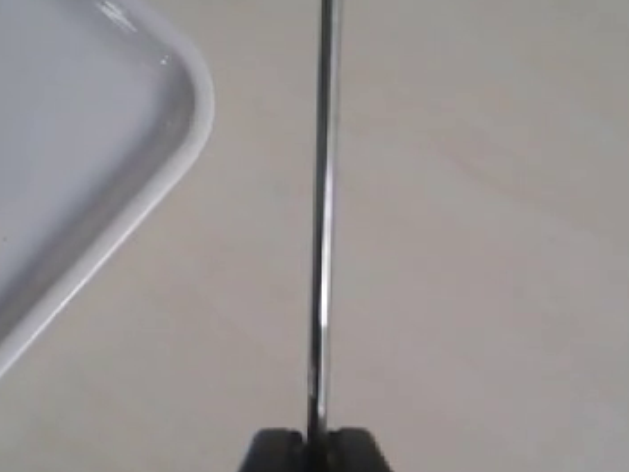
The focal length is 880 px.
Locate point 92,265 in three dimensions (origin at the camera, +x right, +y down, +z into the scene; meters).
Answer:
(-0.068, 0.009, 0.269)

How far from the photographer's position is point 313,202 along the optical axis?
28.4cm

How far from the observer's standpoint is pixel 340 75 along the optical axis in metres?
0.294

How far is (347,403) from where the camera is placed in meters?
0.271

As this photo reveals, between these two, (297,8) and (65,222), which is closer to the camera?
(65,222)

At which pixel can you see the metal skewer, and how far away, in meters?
[326, 124], 0.289 meters

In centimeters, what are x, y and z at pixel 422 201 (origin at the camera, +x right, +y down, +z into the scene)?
(3.5, -1.1, 28.7)

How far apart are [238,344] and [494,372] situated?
81 millimetres

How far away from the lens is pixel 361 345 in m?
0.275

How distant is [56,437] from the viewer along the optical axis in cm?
26.3

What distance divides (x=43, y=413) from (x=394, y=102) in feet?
0.487

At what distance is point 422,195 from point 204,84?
7.9cm

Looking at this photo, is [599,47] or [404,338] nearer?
[404,338]

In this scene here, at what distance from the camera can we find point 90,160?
0.922ft

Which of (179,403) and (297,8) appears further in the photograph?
(297,8)

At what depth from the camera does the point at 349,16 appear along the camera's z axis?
11.78 inches

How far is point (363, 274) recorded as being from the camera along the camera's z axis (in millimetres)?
280

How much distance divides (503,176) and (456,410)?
3.07 inches
